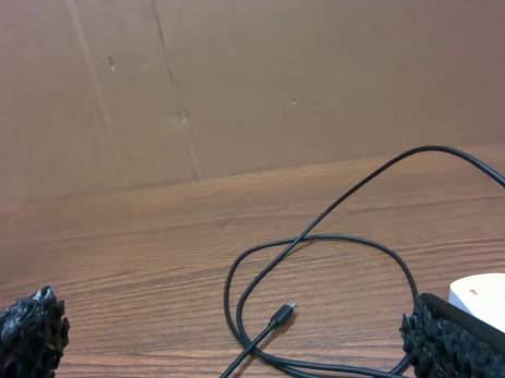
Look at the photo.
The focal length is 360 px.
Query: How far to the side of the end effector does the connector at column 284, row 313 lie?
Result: right: 3.7 cm
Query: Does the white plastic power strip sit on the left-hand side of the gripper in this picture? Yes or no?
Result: no
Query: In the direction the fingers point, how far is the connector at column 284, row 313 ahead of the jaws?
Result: ~16.8 cm
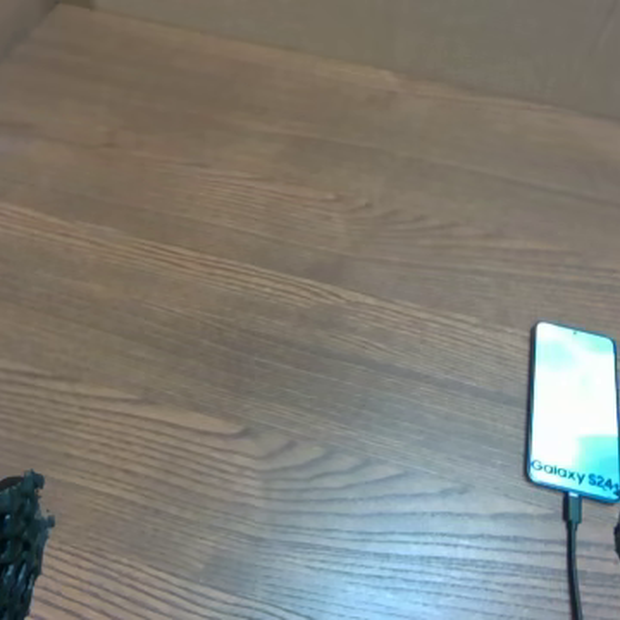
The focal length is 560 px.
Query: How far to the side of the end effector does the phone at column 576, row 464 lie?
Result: right: 21.6 cm
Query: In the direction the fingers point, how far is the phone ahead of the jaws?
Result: ~28.3 cm
